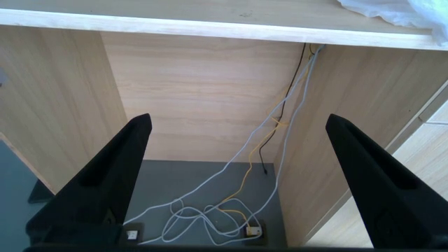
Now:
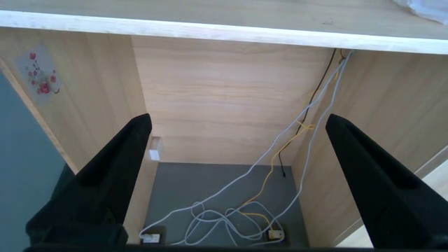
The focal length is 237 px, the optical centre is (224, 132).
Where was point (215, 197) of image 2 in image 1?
[195, 194]
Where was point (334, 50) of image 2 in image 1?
[304, 46]
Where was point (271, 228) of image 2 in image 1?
[248, 225]
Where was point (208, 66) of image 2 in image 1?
[181, 63]
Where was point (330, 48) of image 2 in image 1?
[300, 43]
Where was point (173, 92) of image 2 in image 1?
[148, 88]
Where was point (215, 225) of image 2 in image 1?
[193, 221]
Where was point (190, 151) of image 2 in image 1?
[170, 148]
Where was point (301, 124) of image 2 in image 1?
[276, 121]
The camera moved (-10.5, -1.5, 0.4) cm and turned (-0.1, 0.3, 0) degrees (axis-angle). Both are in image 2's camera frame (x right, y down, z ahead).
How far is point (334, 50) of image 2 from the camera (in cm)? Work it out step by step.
In image 1: (304, 46)
Lens distortion: small
With the camera's turn undone = (304, 46) rotated by (0.1, -0.3, 0) degrees = (303, 46)
Shift in x = 303 − 334 = -31 px
Pixels from centre = 303 − 224 = 79 px
Depth = (focal length × move right − pixels from centre × move ahead) ÷ shift = (237 × (-10.5) − 79 × 0.4) ÷ (-31) = (-2488.5 − 31.6) ÷ (-31) = -2520.1 ÷ (-31) = 81.3 cm
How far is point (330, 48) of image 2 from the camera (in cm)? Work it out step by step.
In image 1: (300, 43)
Lens distortion: small
With the camera's turn undone = (300, 43) rotated by (0.1, -0.3, 0) degrees = (299, 43)
Shift in x = 299 − 330 = -31 px
Pixels from centre = 299 − 224 = 75 px
Depth = (focal length × move right − pixels from centre × move ahead) ÷ shift = (237 × (-10.5) − 75 × 0.4) ÷ (-31) = (-2488.5 − 30) ÷ (-31) = -2518.5 ÷ (-31) = 81.2 cm
